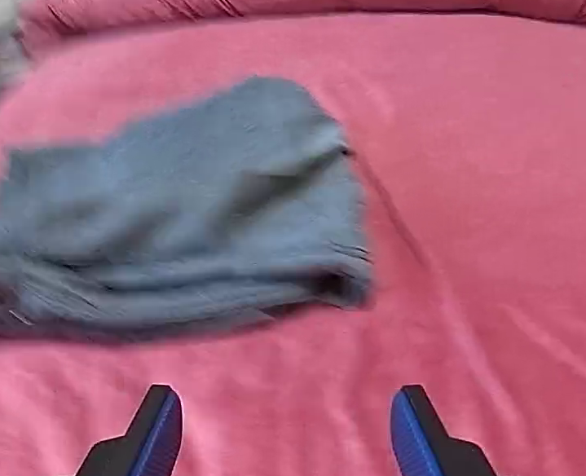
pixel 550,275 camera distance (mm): 329
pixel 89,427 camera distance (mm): 264
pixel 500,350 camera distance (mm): 286
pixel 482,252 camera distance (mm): 350
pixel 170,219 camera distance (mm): 312
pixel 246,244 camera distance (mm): 314
